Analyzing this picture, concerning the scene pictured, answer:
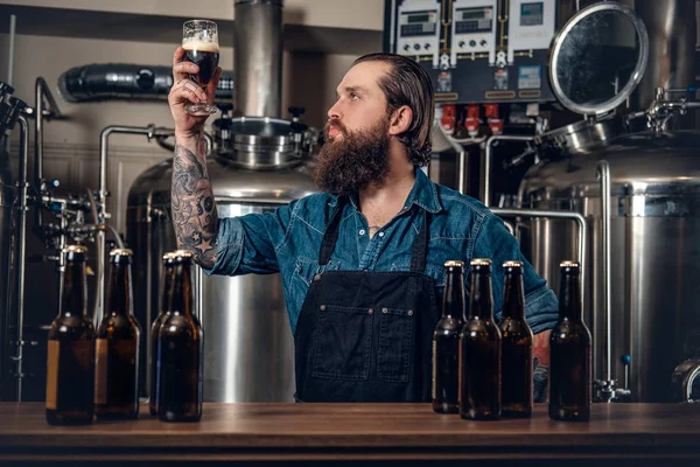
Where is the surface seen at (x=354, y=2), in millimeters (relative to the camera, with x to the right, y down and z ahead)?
(25, -1407, 5777)

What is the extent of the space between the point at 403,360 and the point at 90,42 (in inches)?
174

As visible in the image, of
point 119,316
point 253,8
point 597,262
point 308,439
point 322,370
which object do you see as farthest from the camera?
point 253,8

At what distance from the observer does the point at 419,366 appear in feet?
7.29

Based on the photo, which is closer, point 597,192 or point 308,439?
point 308,439

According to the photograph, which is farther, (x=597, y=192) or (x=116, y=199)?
(x=116, y=199)

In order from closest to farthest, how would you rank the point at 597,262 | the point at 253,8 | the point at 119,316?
the point at 119,316, the point at 597,262, the point at 253,8

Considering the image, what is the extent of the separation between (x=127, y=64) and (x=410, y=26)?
1710 mm

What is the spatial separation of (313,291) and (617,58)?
9.87ft

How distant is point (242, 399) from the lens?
4.38 meters

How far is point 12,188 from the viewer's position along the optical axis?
4.34 meters

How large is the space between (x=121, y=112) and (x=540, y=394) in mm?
4294

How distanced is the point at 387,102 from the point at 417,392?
0.83 meters

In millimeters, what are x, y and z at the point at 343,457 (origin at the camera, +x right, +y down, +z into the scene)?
(-9, 316, 1338)

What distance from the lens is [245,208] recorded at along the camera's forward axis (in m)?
4.32

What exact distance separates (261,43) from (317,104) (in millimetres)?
1096

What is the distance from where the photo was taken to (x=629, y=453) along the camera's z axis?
141cm

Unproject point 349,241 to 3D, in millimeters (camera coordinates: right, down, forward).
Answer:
(-1, 19, 2404)

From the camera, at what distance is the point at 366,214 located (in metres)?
2.48

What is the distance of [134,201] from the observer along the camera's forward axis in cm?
486

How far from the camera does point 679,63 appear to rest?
4867mm

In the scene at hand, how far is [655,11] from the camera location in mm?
4961
